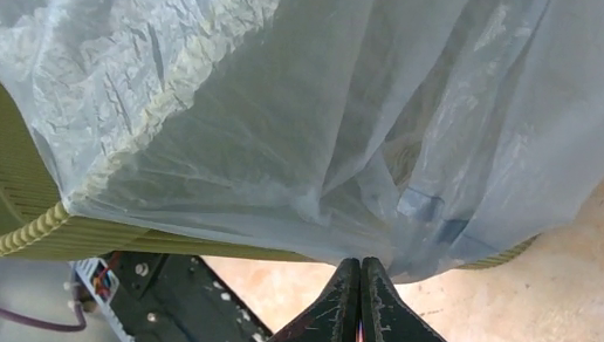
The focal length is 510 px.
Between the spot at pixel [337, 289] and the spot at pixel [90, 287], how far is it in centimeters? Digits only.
58.7
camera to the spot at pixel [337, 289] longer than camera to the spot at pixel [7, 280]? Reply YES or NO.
NO.
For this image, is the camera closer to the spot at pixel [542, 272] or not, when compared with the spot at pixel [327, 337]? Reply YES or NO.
NO.
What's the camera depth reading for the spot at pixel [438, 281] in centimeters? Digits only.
35.8
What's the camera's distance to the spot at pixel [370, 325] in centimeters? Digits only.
9.2
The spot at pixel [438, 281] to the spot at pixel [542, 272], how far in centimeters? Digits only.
7.6
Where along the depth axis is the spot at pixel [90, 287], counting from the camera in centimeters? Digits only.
63.0
